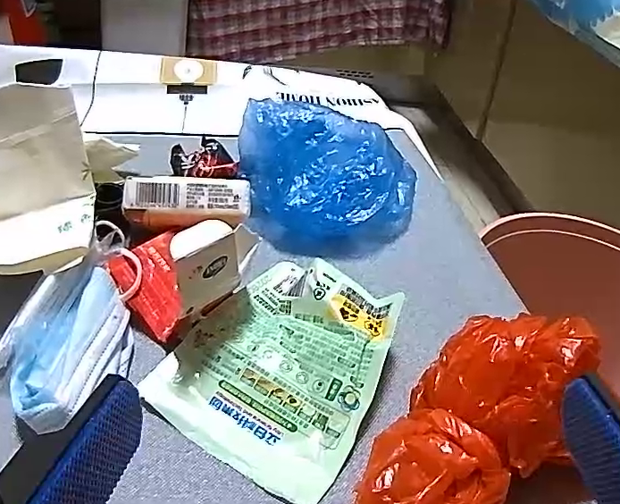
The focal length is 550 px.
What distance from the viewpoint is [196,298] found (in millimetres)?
239

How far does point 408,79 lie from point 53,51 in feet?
3.55

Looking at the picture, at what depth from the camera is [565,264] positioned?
510 mm

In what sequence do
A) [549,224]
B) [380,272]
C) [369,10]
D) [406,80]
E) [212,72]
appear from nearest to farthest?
[380,272] < [549,224] < [212,72] < [369,10] < [406,80]

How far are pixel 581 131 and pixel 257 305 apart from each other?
25.13 inches

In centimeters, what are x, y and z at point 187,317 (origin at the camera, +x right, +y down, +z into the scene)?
(-6.1, 3.3, 26.7)

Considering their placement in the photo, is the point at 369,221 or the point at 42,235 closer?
the point at 42,235

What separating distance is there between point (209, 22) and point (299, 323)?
3.683ft

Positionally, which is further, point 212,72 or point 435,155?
point 435,155

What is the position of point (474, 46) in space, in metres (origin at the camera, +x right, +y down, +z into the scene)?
(0.347, -0.437, 1.078)

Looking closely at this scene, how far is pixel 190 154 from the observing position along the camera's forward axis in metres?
0.41

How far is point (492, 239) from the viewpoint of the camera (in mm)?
469

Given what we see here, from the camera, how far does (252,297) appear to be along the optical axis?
29.3 cm

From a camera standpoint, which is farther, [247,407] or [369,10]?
[369,10]

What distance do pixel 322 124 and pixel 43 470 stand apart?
308mm

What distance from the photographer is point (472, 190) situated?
1.10m

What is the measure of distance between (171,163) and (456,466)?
0.31 metres

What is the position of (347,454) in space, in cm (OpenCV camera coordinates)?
(1.5, 9.0, 23.2)

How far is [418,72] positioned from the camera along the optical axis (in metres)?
1.40

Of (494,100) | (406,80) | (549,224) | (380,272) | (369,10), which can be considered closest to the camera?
(380,272)

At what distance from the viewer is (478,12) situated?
1.05m

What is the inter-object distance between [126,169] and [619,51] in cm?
53.6

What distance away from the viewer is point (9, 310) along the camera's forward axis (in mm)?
275
